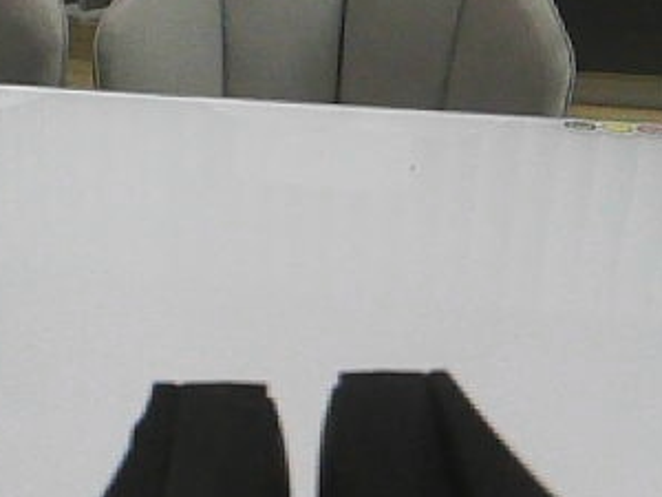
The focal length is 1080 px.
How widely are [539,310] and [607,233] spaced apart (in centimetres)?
12.4

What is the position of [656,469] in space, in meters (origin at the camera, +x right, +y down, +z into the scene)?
(0.135, 0.091, 0.471)

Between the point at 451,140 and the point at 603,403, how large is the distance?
34.7cm

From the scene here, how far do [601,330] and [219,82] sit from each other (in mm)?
676

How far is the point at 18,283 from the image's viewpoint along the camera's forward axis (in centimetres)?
57.7

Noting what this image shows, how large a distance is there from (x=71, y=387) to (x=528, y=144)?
1.485 feet

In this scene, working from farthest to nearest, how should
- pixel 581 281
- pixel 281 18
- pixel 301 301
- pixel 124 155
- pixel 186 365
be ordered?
1. pixel 281 18
2. pixel 124 155
3. pixel 581 281
4. pixel 301 301
5. pixel 186 365

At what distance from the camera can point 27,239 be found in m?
0.627

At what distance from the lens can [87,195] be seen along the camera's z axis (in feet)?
2.261

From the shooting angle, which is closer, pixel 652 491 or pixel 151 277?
pixel 652 491

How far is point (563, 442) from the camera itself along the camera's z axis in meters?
0.483

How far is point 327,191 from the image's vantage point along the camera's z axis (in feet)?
2.363

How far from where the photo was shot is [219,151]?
2.550ft

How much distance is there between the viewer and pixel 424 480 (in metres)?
0.115

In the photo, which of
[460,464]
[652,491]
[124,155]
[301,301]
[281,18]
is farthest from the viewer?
[281,18]

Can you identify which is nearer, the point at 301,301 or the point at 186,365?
the point at 186,365

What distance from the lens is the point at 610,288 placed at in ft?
2.030

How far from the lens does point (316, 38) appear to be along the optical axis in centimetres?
117.0

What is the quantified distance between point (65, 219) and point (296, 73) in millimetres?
561

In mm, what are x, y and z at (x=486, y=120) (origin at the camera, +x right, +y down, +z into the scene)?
(125, -103, 872)

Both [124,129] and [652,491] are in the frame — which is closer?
[652,491]

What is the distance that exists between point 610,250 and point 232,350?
257 mm

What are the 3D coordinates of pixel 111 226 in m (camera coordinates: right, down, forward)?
(-0.132, -0.013, 0.650)
